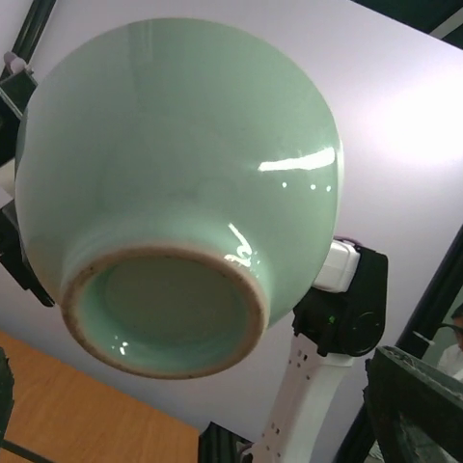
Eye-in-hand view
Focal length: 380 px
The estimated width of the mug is 9.8 centimeters.
